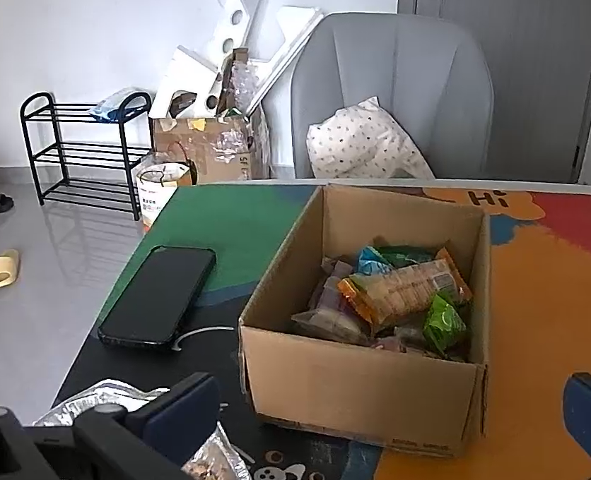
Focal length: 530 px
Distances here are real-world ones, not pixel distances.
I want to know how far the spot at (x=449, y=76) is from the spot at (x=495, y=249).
About 0.7 metres.
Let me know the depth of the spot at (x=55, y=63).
About 2.2 metres.
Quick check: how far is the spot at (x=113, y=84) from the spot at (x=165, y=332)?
About 2.1 metres.
